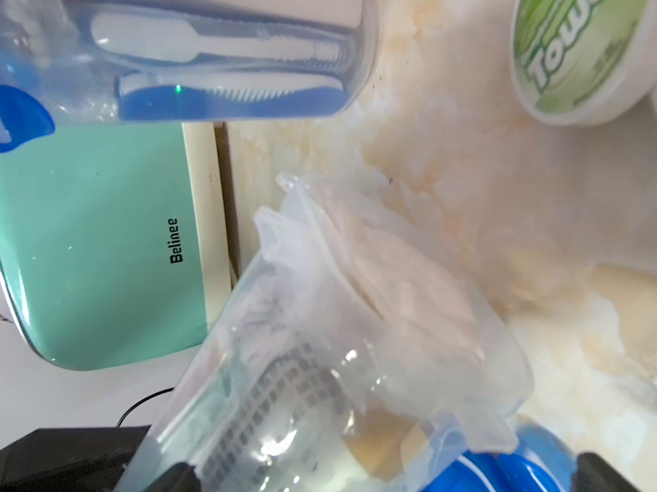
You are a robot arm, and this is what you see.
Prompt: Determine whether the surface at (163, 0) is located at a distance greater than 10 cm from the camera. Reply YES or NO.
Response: YES

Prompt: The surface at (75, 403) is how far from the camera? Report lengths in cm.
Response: Around 64.5 cm.

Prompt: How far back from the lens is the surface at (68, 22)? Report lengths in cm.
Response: Approximately 13.3 cm.

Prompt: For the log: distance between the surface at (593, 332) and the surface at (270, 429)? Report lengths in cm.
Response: It's about 9.2 cm.

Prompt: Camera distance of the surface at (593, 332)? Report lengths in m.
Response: The camera is 0.106 m from the surface at (593, 332).

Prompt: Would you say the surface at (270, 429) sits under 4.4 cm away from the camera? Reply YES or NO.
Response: NO

